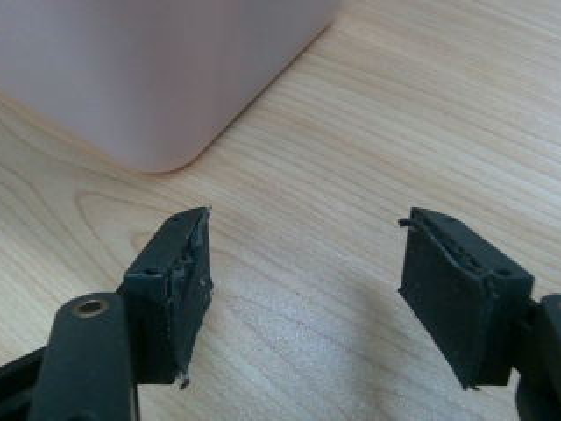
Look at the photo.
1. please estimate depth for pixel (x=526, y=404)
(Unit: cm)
~6.6 cm
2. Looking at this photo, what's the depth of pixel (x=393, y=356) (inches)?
~4.5 in
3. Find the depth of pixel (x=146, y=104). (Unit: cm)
~11.3 cm
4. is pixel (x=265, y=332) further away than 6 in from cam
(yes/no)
No
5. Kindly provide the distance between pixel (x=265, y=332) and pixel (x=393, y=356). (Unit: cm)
~3.9 cm
